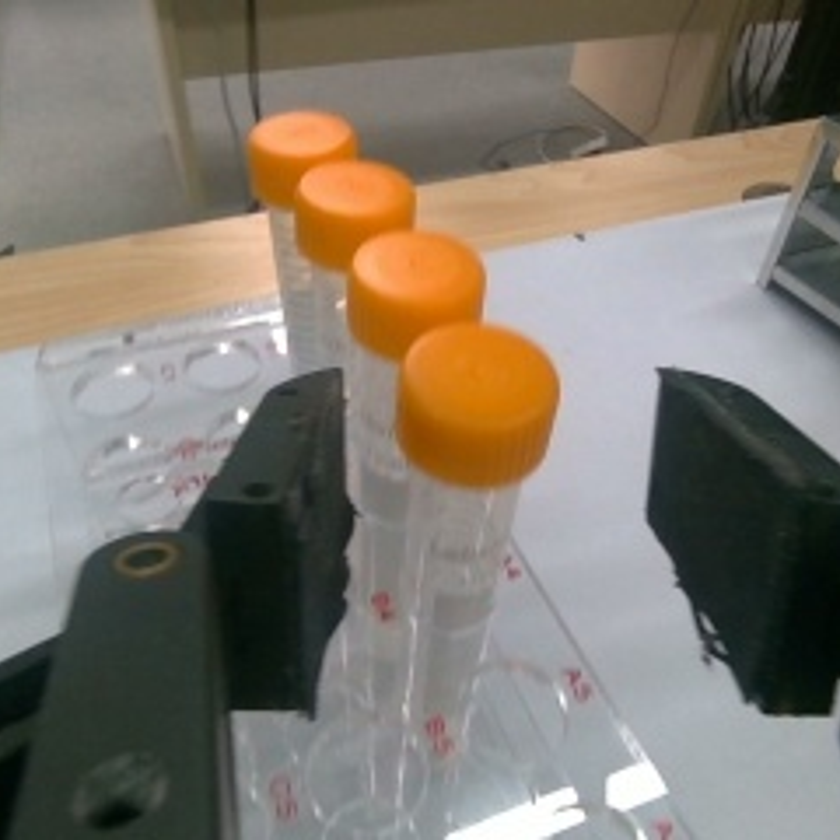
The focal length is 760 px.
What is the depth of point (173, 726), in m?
0.053
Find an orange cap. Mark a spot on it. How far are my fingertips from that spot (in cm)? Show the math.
Where the fingertips would meet: pixel (490, 433), depth ≈ 11.2 cm
Orange cap: pixel (477, 383), depth ≈ 9.4 cm
Ahead = object depth − fingertip depth = 9.4 − 11.2 = -1.8 cm
Right of the fingertips ≈ -0.3 cm
Down from the fingertips ≈ -0.7 cm
Straight-line distance = √(ahead² + right² + down²) = √((-1.8)² + (-0.3)² + (-0.7)²) = 2.0 cm
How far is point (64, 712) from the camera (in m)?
0.055
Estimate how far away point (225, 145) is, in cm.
174.0
